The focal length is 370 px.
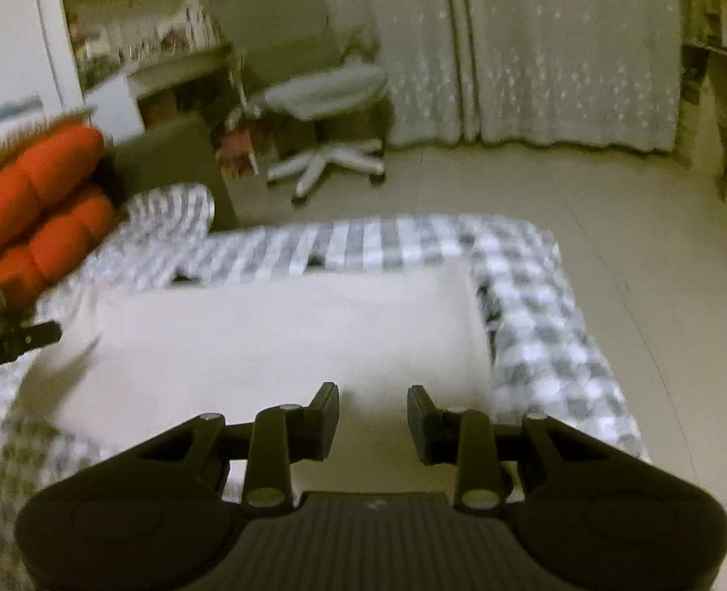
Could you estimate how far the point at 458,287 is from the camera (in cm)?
20.8

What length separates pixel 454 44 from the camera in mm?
1307

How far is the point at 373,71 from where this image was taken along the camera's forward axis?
1.160 m

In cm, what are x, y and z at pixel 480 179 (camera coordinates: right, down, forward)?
(45.3, -45.5, 133.8)

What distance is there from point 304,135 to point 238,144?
0.449 meters

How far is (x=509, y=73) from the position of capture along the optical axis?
1.325 meters

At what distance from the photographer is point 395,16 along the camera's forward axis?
128.2 cm

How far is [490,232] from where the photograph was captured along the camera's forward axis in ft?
1.052

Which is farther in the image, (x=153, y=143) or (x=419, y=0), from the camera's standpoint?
(x=419, y=0)

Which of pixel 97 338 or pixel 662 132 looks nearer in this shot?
pixel 97 338

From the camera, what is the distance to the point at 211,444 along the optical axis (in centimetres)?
7.2

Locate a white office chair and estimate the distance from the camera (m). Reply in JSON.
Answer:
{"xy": [330, 94], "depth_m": 1.115}

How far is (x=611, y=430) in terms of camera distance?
166 millimetres

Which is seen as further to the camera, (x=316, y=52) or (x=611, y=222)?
(x=316, y=52)

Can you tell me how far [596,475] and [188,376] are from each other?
0.789 feet

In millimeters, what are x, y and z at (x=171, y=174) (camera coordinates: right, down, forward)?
(-360, -227, 594)

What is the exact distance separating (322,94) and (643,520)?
130.1 centimetres

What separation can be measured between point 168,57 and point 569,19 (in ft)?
5.349
